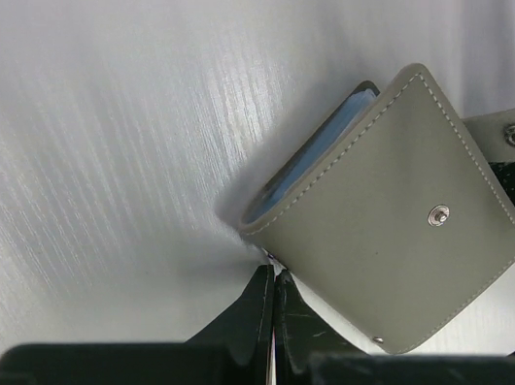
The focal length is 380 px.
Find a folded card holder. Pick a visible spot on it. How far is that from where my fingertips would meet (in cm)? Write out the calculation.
Where the fingertips would meet: at (272, 279), depth ~ 14.9 cm
Folded card holder: at (392, 220), depth ~ 13.4 cm
Forward = object depth - fingertip depth = 13.4 - 14.9 = -1.5 cm
Right of the fingertips ~ 4.2 cm
Down from the fingertips ~ -2.3 cm
Straight-line distance = sqrt(forward**2 + right**2 + down**2) = sqrt((-1.5)**2 + 4.2**2 + (-2.3)**2) = 5.0 cm
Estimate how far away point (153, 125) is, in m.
0.121
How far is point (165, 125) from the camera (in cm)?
12.2
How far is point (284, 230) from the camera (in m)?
0.127
